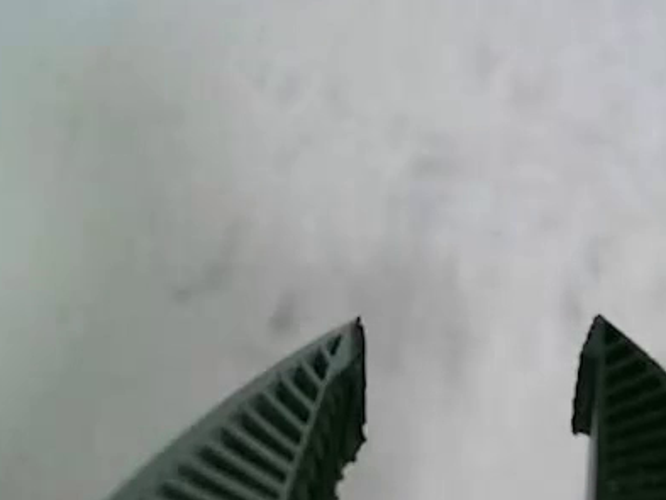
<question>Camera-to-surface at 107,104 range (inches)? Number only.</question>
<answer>7.7</answer>
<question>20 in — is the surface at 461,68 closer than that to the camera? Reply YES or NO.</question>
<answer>YES</answer>
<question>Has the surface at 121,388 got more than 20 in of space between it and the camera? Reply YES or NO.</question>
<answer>NO</answer>
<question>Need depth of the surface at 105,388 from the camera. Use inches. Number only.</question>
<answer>7.1</answer>
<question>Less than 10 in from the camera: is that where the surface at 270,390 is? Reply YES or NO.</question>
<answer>YES</answer>
